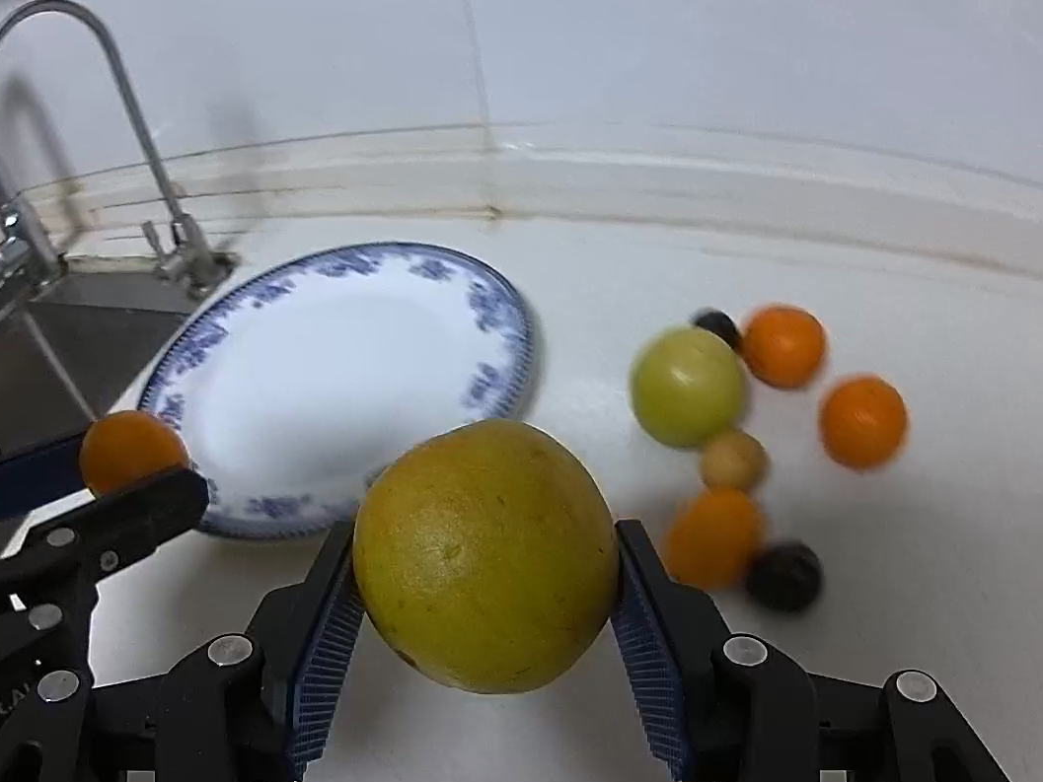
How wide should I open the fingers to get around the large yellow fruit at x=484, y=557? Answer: around 1.7 inches
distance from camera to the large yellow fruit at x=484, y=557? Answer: around 3.5 inches
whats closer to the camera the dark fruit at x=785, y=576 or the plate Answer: the dark fruit
